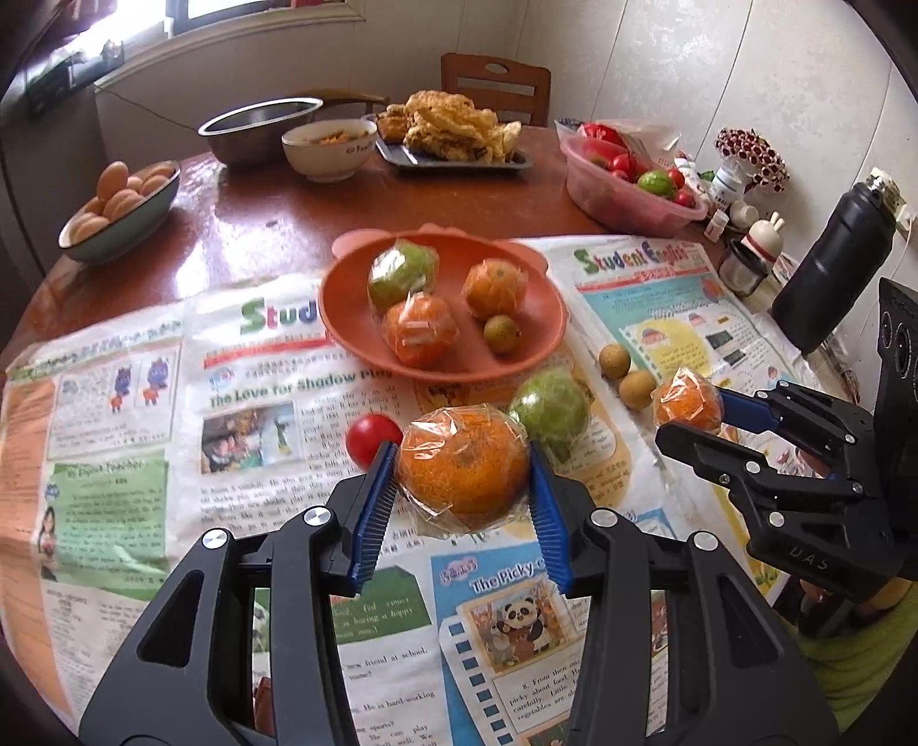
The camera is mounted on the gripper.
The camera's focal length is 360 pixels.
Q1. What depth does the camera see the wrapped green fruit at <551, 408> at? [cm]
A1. 16.2 cm

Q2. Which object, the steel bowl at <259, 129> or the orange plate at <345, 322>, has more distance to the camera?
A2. the steel bowl

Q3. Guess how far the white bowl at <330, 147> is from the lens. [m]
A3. 0.296 m

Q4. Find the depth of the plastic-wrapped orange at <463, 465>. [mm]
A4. 97 mm

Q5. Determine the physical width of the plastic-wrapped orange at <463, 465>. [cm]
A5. 4.0 cm

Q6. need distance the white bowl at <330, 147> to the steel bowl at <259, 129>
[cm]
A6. 13.1 cm

